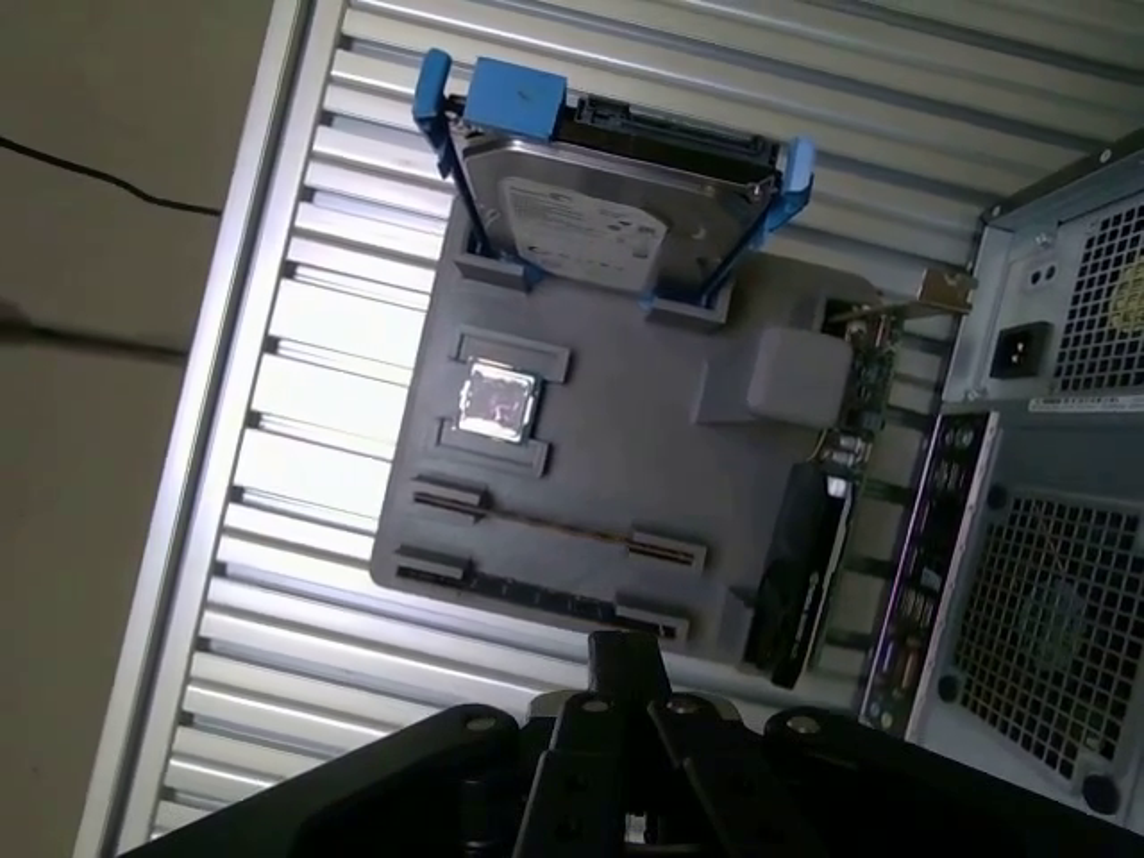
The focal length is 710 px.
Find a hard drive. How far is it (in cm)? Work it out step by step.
Position in the image: (605, 195)
Opposite edges: (435, 149), (764, 235)
Apparent span = sqrt((764 - 435)^2 + (235 - 149)^2) = 340 px
Real span ≈ 10.9 cm
Depth = focal length * real span / apparent span = 710 * 10.9 / 340 = 22.8 cm
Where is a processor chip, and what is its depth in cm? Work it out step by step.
Position in the image: (497, 394)
Opposite edges: (462, 393), (533, 411)
Apparent span = sqrt((533 - 462)^2 + (411 - 393)^2) = 73 px
Real span ≈ 3.5 cm
Depth = focal length * real span / apparent span = 710 * 3.5 / 73 = 34.0 cm
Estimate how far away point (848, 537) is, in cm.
27.9
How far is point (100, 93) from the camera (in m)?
1.152
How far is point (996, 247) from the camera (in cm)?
34.7
